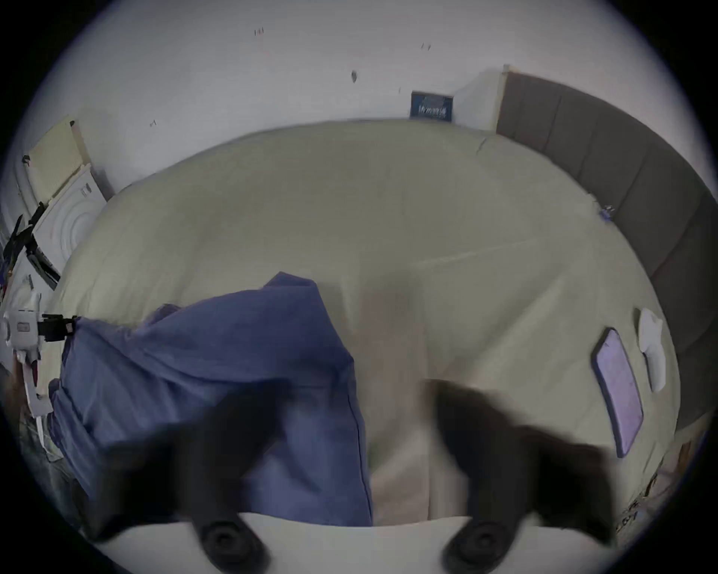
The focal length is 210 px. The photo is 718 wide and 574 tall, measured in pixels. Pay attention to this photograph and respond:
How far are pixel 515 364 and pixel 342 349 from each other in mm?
146

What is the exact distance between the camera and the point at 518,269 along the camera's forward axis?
0.602 ft

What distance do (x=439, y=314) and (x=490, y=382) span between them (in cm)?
6.8

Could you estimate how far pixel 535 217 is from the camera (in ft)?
0.754

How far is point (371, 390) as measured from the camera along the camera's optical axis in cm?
13.4

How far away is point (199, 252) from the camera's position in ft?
0.730

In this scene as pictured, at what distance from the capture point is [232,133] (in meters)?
0.645

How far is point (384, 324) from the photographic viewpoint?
161 millimetres

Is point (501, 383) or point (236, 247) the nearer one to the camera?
point (501, 383)

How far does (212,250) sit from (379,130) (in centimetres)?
54.4

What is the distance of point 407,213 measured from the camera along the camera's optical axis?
23.9cm

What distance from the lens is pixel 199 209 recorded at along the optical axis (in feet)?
0.952

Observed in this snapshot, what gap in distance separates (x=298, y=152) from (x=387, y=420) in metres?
0.507

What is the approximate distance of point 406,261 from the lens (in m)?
0.196

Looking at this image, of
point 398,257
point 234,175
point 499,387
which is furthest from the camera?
point 234,175

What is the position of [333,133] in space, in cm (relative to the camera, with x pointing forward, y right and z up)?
(50.1, -7.4, 44.0)

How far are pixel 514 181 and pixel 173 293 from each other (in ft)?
1.805

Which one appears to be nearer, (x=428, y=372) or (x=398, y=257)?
(x=428, y=372)

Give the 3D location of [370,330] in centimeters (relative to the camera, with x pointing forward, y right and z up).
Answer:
(15.9, 0.9, -3.3)

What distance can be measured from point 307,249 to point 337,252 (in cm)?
3.1

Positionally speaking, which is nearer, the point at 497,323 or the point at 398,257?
the point at 497,323

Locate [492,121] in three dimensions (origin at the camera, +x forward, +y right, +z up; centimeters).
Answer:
(59.2, 56.1, 70.0)

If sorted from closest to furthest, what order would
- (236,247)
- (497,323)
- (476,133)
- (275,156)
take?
(497,323), (236,247), (275,156), (476,133)
